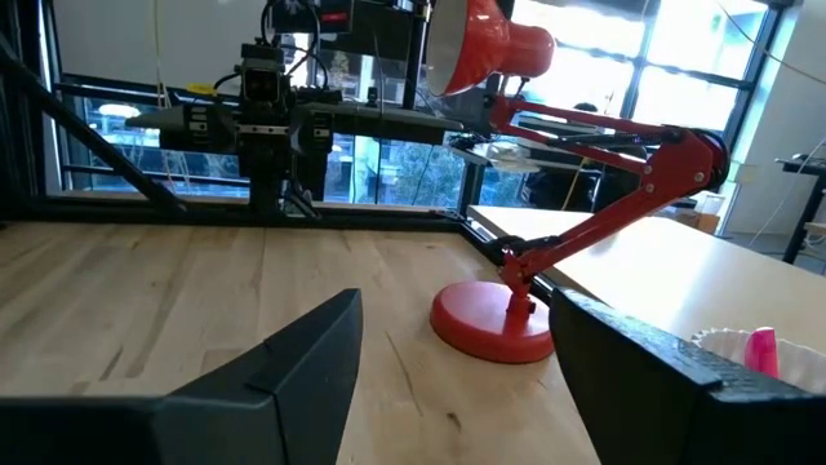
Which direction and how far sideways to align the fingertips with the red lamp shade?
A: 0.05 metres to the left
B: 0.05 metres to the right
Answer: B: 0.05 metres to the right
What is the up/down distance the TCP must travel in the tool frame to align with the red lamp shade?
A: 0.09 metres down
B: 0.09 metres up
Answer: B: 0.09 metres up
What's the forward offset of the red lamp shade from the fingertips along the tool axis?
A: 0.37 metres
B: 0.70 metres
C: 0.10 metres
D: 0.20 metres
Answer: A: 0.37 metres
